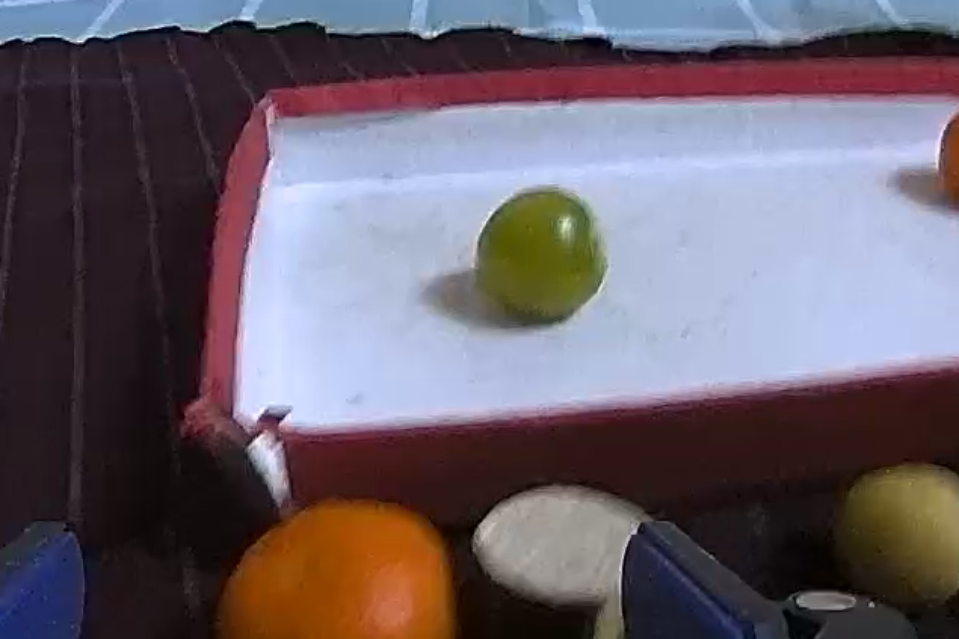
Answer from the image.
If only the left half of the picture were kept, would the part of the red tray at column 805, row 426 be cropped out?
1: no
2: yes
2
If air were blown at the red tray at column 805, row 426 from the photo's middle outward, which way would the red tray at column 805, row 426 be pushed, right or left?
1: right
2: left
1
